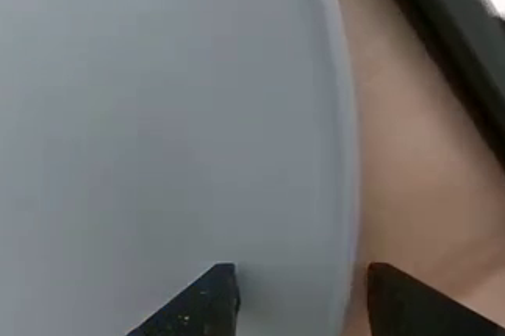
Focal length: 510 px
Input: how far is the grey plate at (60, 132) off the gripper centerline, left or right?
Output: About 0.054 metres left, I think.
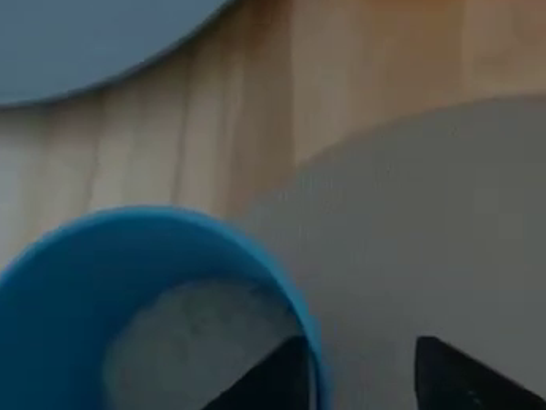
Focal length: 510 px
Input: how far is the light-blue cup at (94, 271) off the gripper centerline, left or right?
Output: About 0.070 metres left, I think.
